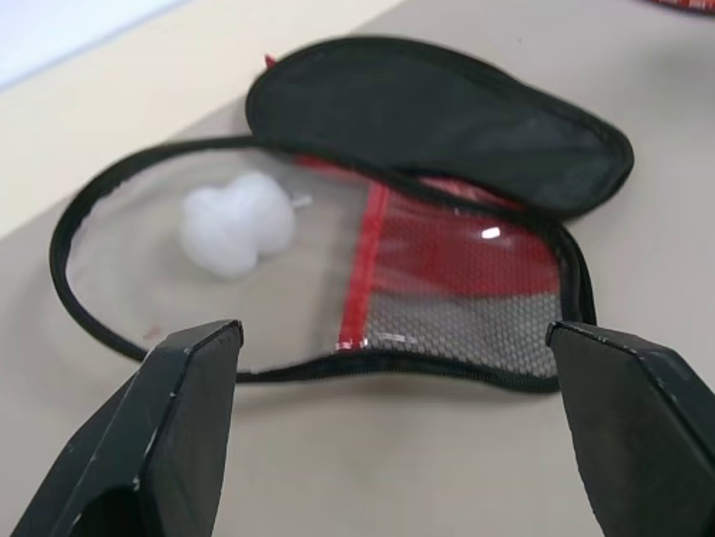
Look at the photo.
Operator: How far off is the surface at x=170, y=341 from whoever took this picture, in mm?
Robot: The surface at x=170, y=341 sits about 82mm away.
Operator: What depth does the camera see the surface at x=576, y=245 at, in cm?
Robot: Roughly 28.6cm from the viewpoint.
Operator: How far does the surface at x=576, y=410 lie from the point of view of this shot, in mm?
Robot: It's roughly 93mm from the lens.
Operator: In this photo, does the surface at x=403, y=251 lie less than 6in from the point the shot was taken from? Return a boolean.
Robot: False
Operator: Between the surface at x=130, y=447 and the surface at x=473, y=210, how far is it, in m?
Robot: Approximately 0.266m.
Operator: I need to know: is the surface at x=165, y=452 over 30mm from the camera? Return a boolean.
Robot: True
